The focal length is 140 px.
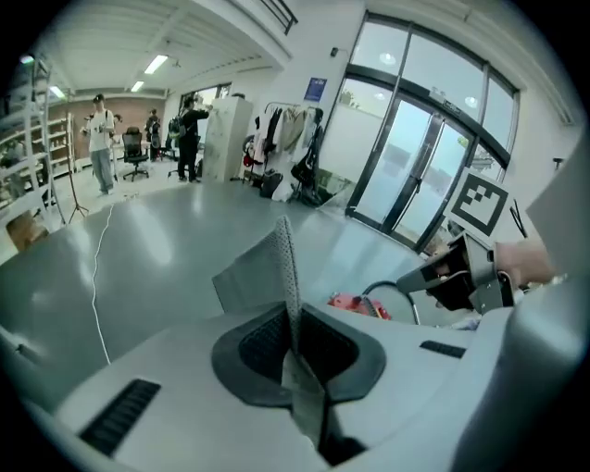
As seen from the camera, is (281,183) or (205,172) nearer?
(281,183)

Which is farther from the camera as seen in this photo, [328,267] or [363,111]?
[363,111]

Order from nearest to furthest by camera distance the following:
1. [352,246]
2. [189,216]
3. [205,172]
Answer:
[189,216]
[352,246]
[205,172]

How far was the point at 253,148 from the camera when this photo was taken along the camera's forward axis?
211.6 centimetres

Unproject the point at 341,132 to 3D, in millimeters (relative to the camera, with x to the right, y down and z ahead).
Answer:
(852, -1888, 2157)

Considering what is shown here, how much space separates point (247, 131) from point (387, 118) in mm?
2676

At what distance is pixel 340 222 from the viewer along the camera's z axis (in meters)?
2.227

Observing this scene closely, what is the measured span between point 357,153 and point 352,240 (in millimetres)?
1638

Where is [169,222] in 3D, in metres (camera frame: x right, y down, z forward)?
(-1.114, -0.118, 1.001)

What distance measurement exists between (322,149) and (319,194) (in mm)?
895

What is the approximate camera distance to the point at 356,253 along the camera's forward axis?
1551mm

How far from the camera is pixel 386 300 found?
3.551ft

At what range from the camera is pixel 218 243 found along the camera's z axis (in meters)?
1.012

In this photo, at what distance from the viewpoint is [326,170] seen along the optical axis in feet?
8.414

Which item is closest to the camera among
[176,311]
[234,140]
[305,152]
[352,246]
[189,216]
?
[176,311]

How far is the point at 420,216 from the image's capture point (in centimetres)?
212.0

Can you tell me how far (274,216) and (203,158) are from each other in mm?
2644

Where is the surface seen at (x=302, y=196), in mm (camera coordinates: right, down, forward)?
(133, -704, 2447)

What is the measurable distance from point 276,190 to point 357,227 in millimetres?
1485

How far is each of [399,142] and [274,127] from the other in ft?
6.994

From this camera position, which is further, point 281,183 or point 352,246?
point 281,183

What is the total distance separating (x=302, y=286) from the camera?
931mm

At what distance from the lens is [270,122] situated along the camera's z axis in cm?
190.5
